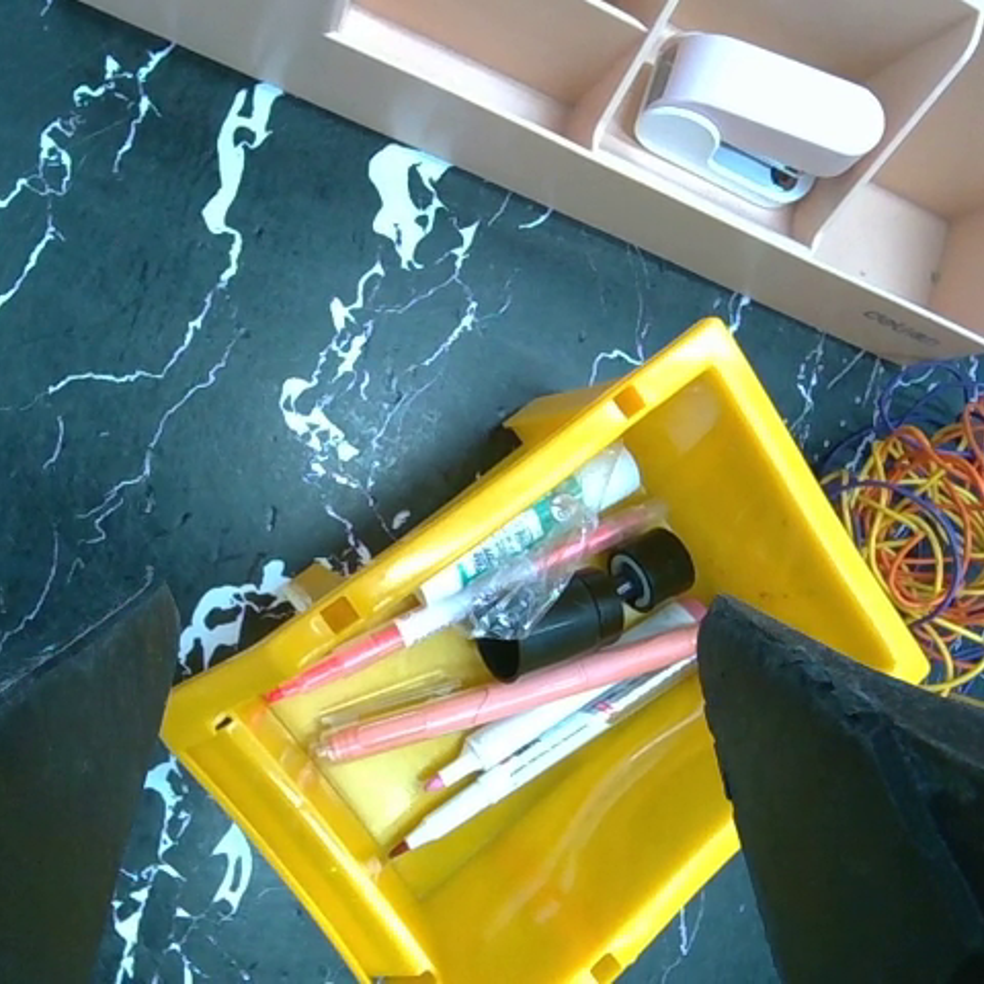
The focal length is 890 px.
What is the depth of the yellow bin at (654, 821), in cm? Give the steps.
Real span ≈ 18.0 cm
Edges: (302, 903), (816, 486)
Apparent span = √((816 - 302)² + (903 - 486)²) = 662 px
Distance from the camera = focal length · real span / apparent span = 890 · 18.0 / 662 = 24.2 cm
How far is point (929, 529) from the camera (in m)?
0.282
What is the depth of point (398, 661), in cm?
28.2
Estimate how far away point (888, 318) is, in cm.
29.9
